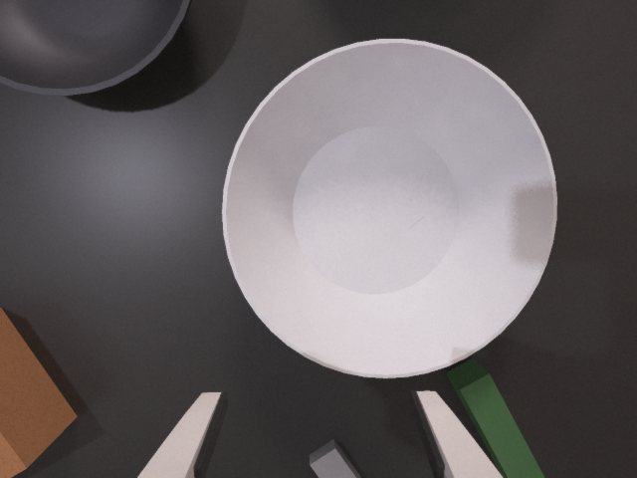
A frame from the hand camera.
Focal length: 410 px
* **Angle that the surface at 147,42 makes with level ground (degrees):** 39
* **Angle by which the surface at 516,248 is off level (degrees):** 53
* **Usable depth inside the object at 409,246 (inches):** 1.6
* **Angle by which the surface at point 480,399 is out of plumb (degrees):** 90
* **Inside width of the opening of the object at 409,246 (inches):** 6.4
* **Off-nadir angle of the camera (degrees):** 7
